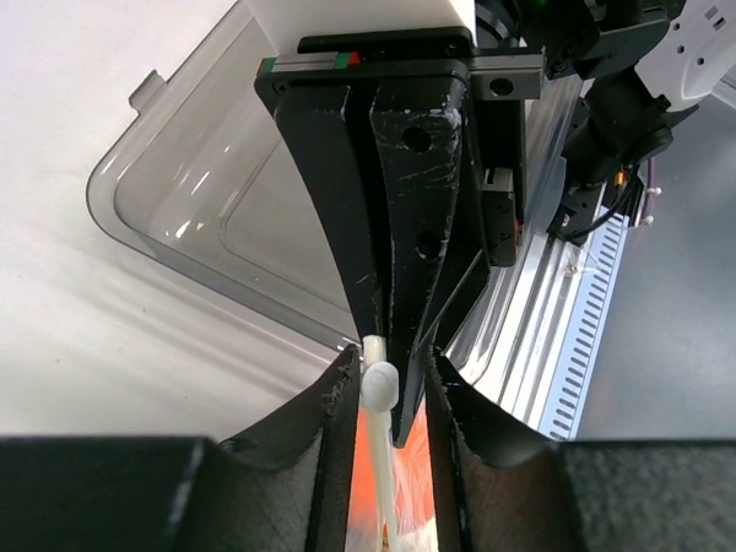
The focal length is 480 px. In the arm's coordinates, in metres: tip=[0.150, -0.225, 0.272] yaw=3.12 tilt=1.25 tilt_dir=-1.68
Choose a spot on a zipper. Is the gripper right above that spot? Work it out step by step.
Zipper: at (379, 390)
Going straight down, the gripper lands at: (384, 361)
Gap right in the picture ≈ -0.001 m
Gap up in the picture ≈ -0.010 m
Picture right, in the arm's axes = (cos(yaw), sin(yaw)) = (cos(3.12), sin(3.12)) = (-1.000, 0.022)
Picture up, in the arm's axes = (-sin(yaw), cos(yaw)) = (-0.022, -1.000)
Move = gap right · picture right + gap up · picture up = -0.001 · (-1.000, 0.022) + (-0.010) · (-0.022, -1.000) = (0.001, 0.010) m
Goal = tip + move = (0.150, -0.225) + (0.001, 0.010) = (0.151, -0.215) m
Length of the move = √(0.001² + 0.010²) = 0.010 m
Lined up (within 0.02 m)? 0.010 < 0.02, so yes
